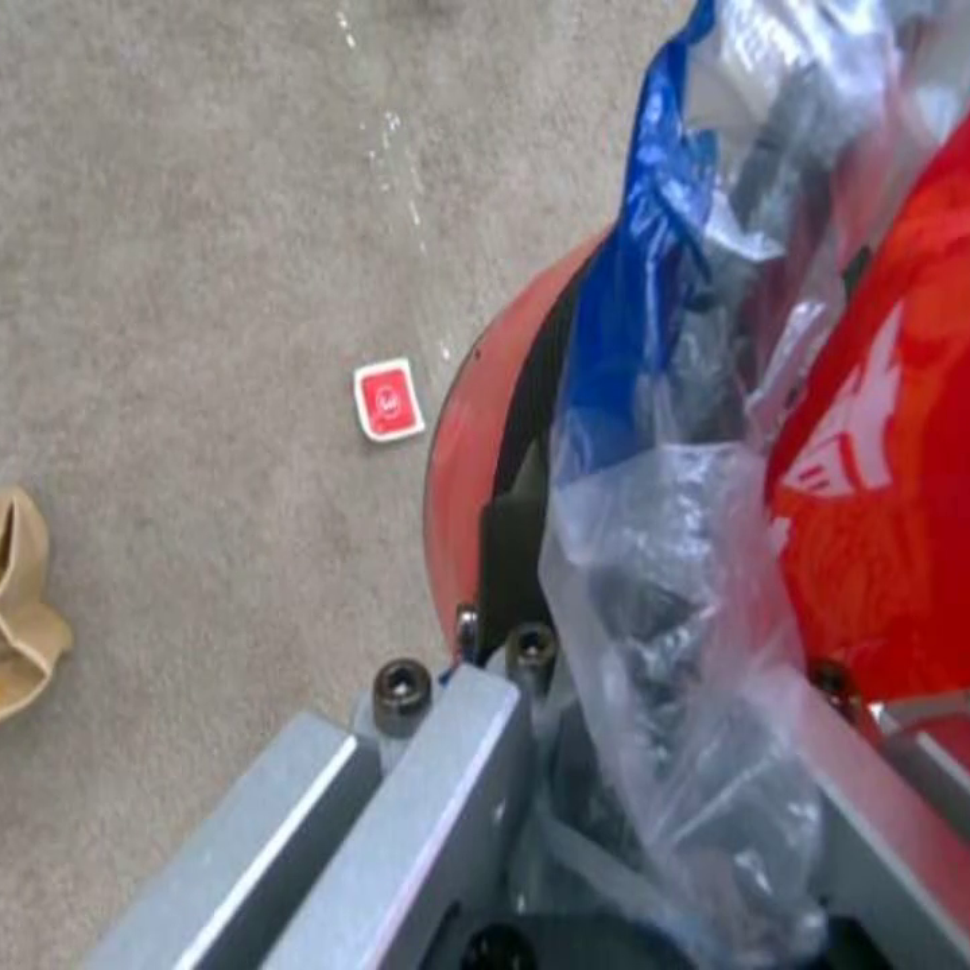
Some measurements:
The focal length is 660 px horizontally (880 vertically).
From this photo, how wide is the small red packet at column 387, row 399 (centimeters)?
4.8 centimetres
Report the depth value at the small red packet at column 387, row 399. [centimeters]
52.7 centimetres
